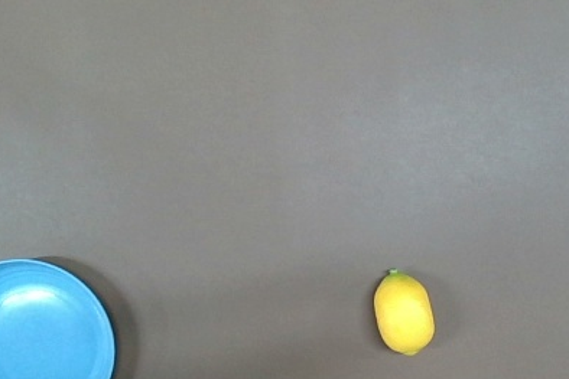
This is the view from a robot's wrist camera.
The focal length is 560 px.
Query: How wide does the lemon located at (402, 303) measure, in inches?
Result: 2.3 inches.
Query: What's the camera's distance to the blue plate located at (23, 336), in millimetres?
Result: 628 millimetres.
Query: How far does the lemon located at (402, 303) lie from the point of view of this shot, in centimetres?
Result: 57.5 centimetres.
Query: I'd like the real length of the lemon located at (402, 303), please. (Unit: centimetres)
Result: 9.2 centimetres.
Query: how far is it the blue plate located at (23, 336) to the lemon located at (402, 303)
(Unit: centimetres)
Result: 43.0 centimetres.
